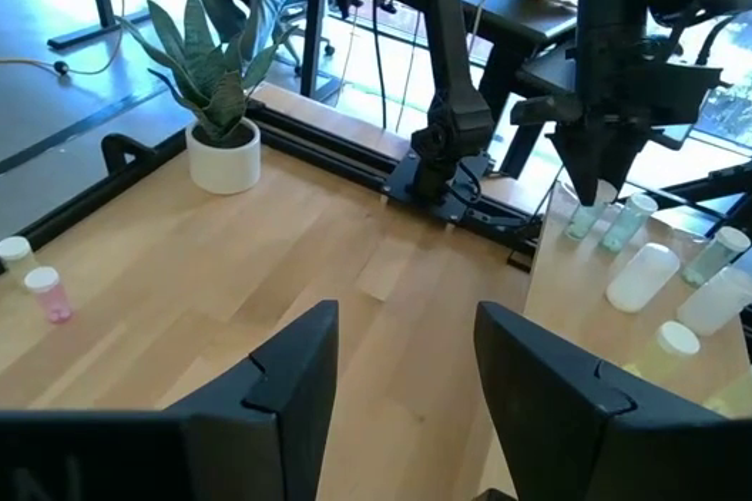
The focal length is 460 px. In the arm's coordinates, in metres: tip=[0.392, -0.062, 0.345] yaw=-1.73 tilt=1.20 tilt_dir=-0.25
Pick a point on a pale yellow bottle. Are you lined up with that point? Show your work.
Pale yellow bottle: pixel (675, 345)
Spot straight below the gripper: below the picture
Gap right in the picture ≈ 0.238 m
Gap up in the picture ≈ 0.123 m
Picture right, in the arm's axes = (cos(yaw), sin(yaw)) = (cos(-1.73), sin(-1.73)) = (-0.159, -0.987)
Picture up, in the arm's axes = (-sin(yaw), cos(yaw)) = (0.987, -0.159)
Move = gap right * picture right + gap up * picture up = 0.238 * (-0.159, -0.987) + 0.123 * (0.987, -0.159) = (0.084, -0.254) m
Target = tip + move = (0.392, -0.062) + (0.084, -0.254) = (0.476, -0.316) m
Length of the move = sqrt(0.084^2 + (-0.254)^2) = 0.268 m
Lined up (within 0.02 m)? 0.268 >= 0.02, so no
